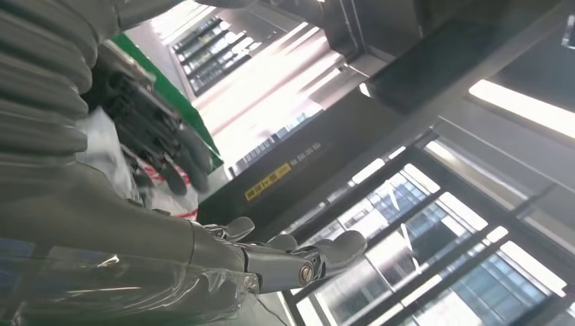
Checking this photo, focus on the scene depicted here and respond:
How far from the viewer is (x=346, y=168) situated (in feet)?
1.49
